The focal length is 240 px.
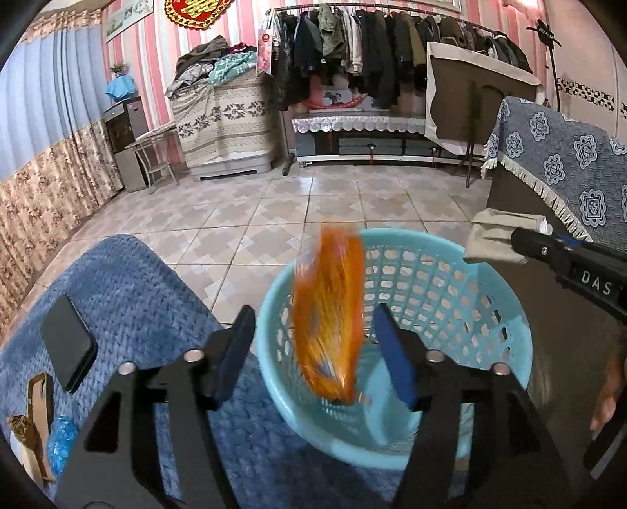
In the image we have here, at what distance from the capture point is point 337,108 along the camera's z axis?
71.89 inches

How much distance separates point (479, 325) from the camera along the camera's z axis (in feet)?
0.729

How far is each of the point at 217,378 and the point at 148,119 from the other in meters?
2.959

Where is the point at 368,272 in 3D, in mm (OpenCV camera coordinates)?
(71, 30, 305)

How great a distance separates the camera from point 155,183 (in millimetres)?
2112

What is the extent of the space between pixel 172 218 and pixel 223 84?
3.394 feet

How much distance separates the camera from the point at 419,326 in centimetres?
32.5

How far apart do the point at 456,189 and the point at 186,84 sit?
2.130 metres

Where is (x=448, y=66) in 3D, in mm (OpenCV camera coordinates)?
(874, -1178, 1038)

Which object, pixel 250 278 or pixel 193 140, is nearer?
pixel 250 278

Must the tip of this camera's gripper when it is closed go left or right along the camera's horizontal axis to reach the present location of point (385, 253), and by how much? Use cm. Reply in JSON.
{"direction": "right", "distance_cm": 8.9}

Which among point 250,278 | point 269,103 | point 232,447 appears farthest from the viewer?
point 269,103

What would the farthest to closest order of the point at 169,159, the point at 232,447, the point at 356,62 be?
the point at 169,159, the point at 356,62, the point at 232,447

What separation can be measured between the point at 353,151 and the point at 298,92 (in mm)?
624

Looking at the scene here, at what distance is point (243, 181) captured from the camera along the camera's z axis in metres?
1.787

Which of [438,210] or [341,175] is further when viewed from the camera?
[341,175]

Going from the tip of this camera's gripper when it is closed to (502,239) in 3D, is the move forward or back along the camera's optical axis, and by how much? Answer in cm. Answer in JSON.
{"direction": "forward", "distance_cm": 2.1}

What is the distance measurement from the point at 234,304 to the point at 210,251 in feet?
1.278

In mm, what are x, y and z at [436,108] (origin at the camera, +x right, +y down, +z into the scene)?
(799, -916, 1230)

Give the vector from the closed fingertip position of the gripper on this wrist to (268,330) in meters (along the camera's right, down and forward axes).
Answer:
(-0.036, 0.030, 0.053)

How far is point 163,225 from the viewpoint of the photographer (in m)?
1.387

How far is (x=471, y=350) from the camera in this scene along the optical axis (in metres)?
0.231

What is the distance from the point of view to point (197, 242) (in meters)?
1.192

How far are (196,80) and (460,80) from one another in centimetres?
187.1

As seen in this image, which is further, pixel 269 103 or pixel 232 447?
pixel 269 103

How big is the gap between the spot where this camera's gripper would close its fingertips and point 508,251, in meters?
0.158

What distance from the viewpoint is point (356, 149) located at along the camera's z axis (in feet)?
5.766
